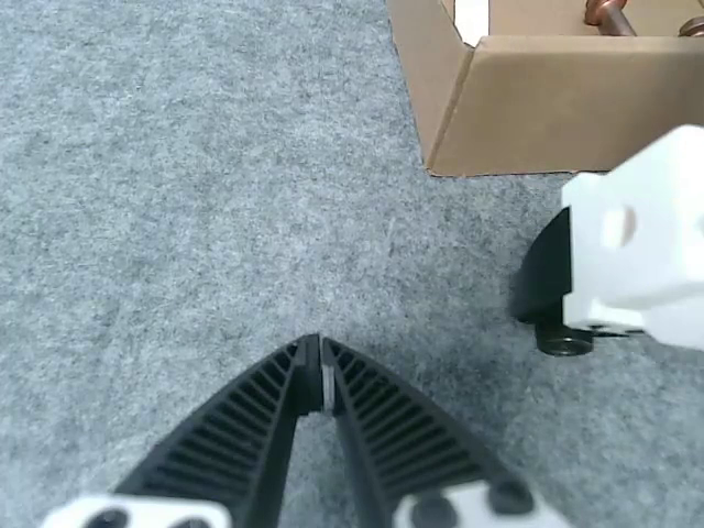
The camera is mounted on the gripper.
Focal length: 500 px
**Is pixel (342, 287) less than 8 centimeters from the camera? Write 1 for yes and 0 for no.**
0

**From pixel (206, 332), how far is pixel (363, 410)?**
9.4 centimeters

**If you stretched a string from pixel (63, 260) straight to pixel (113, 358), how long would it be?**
4.4 centimeters

